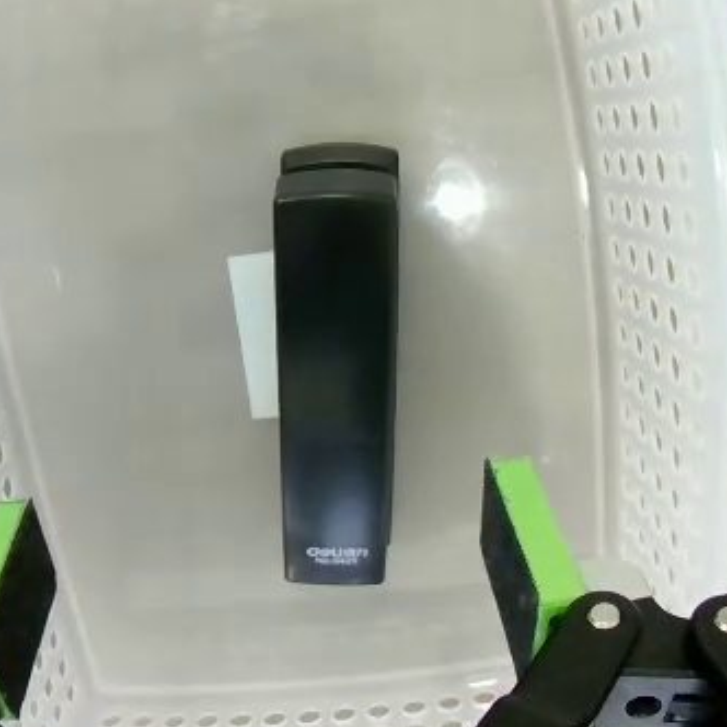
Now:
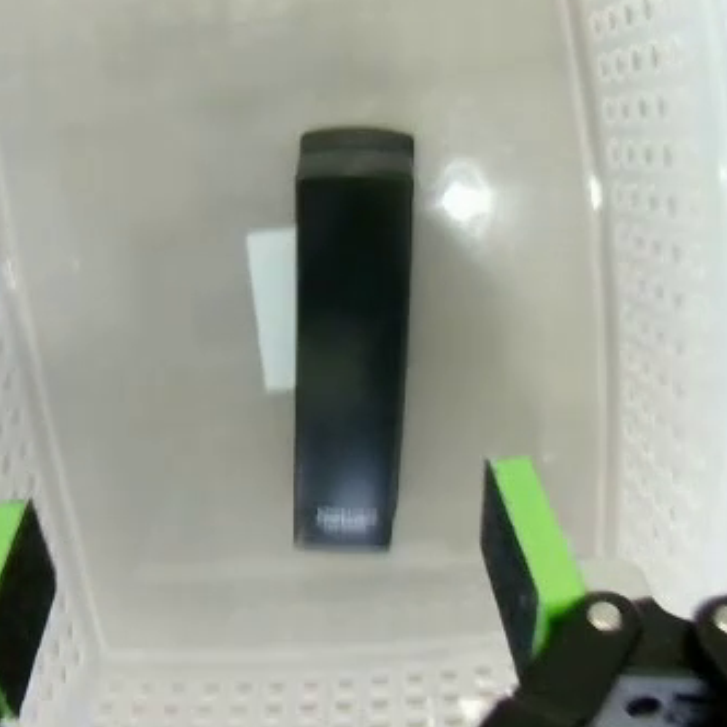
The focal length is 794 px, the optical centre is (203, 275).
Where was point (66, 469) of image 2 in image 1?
[52, 500]
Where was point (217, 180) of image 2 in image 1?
[198, 202]
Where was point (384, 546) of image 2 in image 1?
[377, 579]
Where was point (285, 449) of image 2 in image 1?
[275, 476]
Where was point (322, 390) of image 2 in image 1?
[310, 418]
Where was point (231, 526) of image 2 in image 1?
[221, 555]
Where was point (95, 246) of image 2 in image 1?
[74, 272]
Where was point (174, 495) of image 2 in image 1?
[162, 525]
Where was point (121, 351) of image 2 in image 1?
[104, 379]
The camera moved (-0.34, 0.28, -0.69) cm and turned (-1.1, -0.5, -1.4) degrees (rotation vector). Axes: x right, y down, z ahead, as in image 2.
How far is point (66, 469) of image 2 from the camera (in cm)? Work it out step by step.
Match in image 1: (52, 500)
Lens distortion: too large to triangulate
Depth by eye ~ 26.2 cm
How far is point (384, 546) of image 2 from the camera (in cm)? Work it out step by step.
Match in image 1: (377, 579)
Lens distortion: too large to triangulate
Depth by eye ~ 20.8 cm
